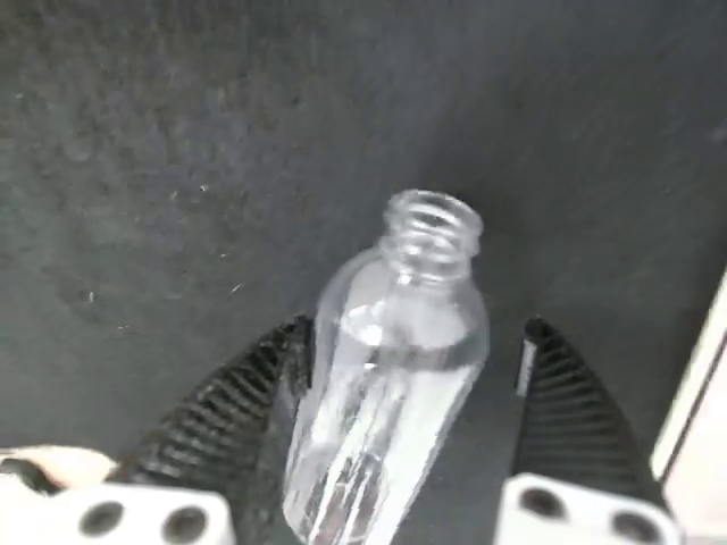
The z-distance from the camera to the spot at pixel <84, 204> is 0.148 m.
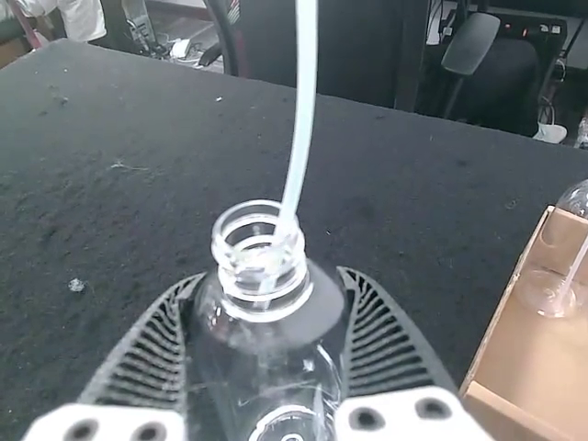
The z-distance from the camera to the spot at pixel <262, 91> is 0.450 m.
